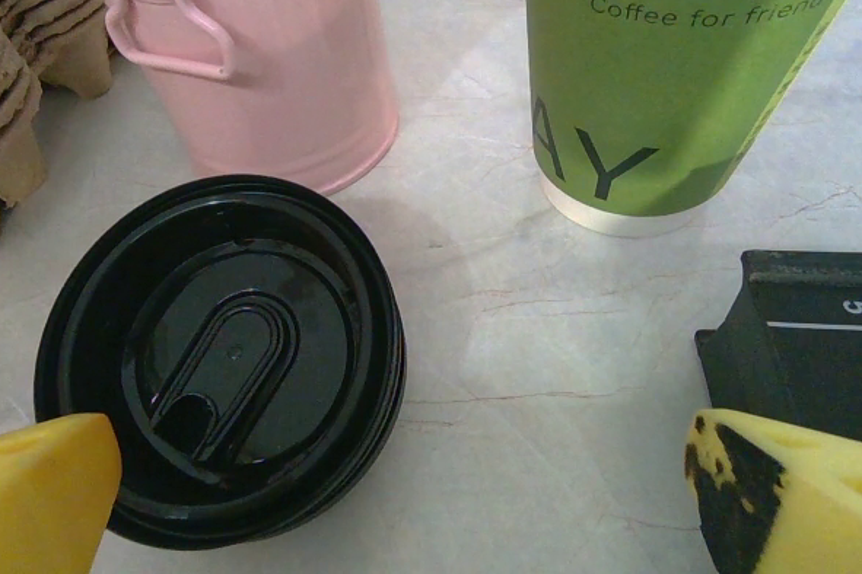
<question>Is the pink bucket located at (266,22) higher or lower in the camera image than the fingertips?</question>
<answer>The pink bucket located at (266,22) is higher in the camera image.</answer>
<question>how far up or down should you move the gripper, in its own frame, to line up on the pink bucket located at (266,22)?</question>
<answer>The gripper should go 5.2 centimeters up.</answer>
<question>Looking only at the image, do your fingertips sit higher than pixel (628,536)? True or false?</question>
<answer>True.</answer>
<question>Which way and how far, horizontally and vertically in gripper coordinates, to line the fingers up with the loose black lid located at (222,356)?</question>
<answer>Shift 4.7 centimeters left and 2.7 centimeters down.</answer>
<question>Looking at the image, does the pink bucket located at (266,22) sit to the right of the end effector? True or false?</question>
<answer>False.</answer>
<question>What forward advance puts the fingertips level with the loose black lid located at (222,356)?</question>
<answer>The loose black lid located at (222,356): 5.5 centimeters.</answer>
